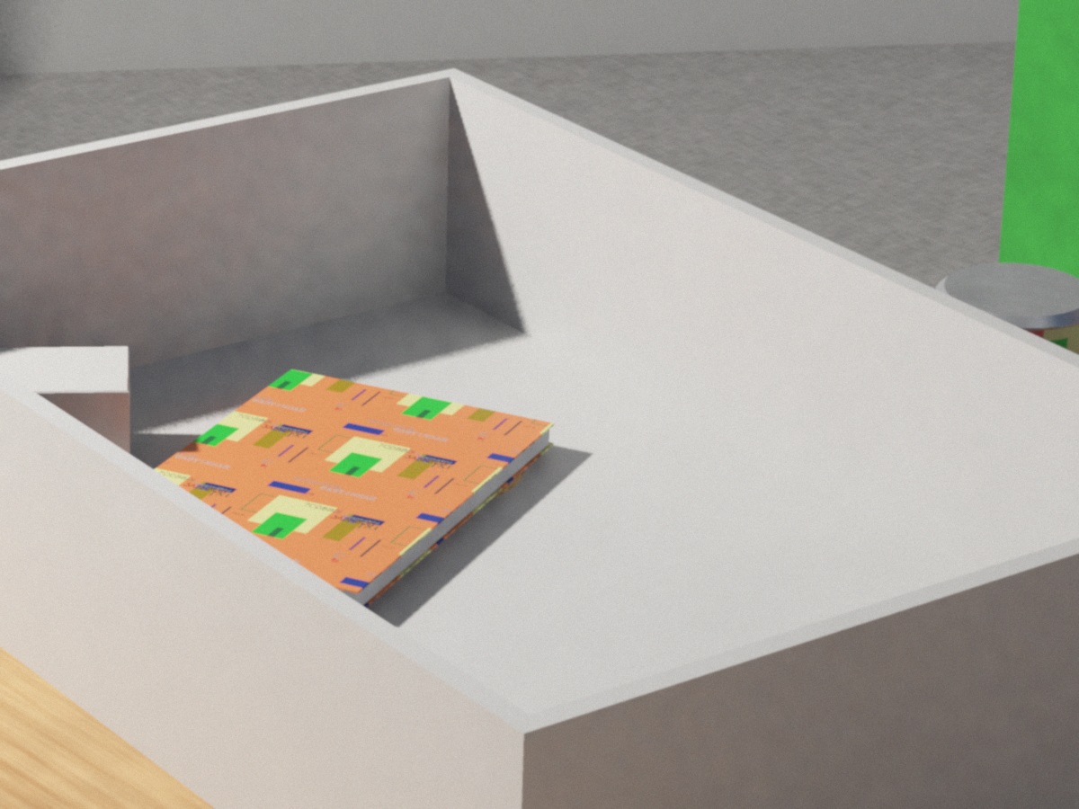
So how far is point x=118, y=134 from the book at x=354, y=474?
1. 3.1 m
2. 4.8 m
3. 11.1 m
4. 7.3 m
1

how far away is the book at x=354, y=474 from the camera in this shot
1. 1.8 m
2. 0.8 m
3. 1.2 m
1

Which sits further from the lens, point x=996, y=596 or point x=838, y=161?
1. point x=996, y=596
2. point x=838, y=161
2

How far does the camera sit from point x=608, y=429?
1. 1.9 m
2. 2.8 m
1

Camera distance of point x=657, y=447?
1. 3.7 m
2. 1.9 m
2

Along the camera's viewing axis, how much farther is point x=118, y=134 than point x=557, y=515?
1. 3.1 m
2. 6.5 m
1

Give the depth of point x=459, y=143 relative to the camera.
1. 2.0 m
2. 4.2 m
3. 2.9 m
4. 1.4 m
1

